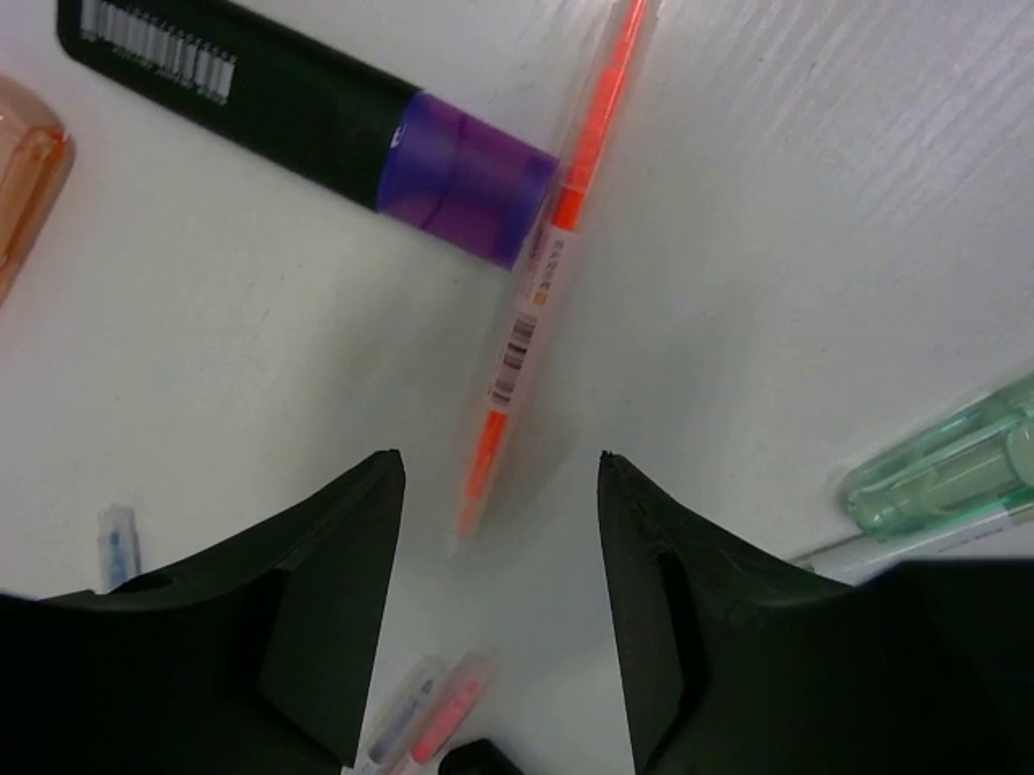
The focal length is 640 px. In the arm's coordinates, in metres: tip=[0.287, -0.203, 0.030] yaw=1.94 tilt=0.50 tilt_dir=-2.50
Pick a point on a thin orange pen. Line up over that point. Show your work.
Thin orange pen: at (542, 291)
Where the gripper would land: (508, 428)
Offset right in the picture ≈ 0.008 m
Offset up in the picture ≈ 0.038 m
Picture right, in the arm's axes = (cos(yaw), sin(yaw)) = (cos(1.94), sin(1.94)) = (-0.361, 0.933)
Picture up, in the arm's axes = (-sin(yaw), cos(yaw)) = (-0.933, -0.361)
Move = offset right * picture right + offset up * picture up = 0.008 * (-0.361, 0.933) + 0.038 * (-0.933, -0.361) = (-0.038, -0.006) m
Goal = tip + move = (0.287, -0.203) + (-0.038, -0.006) = (0.249, -0.209) m
Distance to move = sqrt((-0.038)^2 + (-0.006)^2) = 0.038 m
Lined up before moving (within 0.02 m)? 0.038 >= 0.02, so no
